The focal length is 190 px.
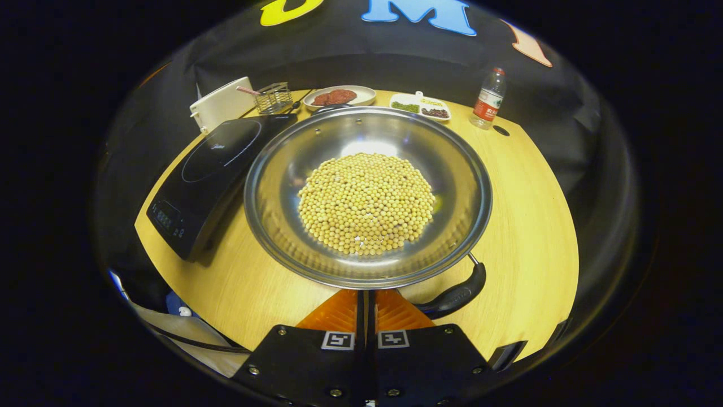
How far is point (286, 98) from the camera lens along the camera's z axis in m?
0.41

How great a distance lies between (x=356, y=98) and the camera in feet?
1.47

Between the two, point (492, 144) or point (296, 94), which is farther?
point (296, 94)

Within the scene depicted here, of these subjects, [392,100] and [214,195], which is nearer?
[214,195]

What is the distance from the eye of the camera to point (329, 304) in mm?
104

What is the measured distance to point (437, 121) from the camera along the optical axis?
36.2 cm

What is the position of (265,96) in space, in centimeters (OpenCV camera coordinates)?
(-26.0, -33.5, 34.7)

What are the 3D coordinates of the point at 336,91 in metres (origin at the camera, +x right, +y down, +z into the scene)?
(-0.076, -0.380, 0.424)

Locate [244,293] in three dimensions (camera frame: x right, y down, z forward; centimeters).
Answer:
(-14.6, 11.9, 16.6)

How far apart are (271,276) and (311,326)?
0.13 metres

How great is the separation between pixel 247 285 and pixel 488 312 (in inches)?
11.66

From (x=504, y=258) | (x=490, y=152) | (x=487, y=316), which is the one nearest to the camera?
(x=487, y=316)

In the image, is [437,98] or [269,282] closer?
[269,282]

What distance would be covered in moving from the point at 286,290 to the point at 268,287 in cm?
2.4

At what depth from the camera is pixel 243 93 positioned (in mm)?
383

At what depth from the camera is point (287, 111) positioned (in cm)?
41.8

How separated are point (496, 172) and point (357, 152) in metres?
0.26

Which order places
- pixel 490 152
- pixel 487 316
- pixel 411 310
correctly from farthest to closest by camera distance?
pixel 490 152 > pixel 487 316 > pixel 411 310

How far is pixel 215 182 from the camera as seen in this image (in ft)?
0.66

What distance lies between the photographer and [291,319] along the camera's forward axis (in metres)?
0.15

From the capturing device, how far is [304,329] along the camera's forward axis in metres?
0.07

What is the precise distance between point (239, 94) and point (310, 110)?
0.945 feet

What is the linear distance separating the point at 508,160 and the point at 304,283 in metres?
0.45
